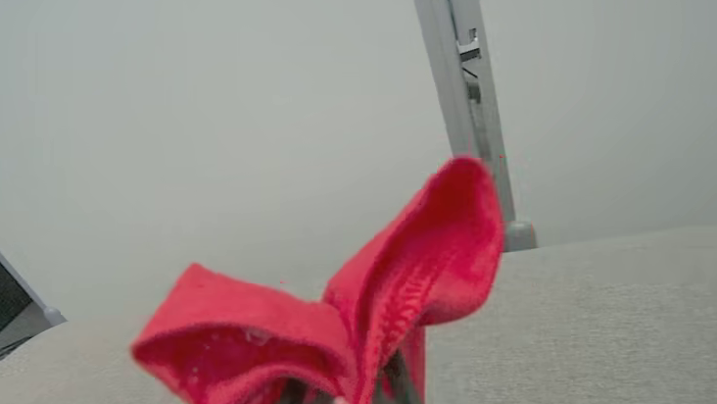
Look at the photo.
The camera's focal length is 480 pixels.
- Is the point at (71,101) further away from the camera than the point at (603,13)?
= yes
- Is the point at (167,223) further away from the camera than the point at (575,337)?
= yes
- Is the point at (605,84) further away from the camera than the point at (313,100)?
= no
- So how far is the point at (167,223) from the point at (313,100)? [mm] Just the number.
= 363
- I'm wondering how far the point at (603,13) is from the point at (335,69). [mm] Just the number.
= 315
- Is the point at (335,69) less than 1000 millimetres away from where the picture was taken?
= yes
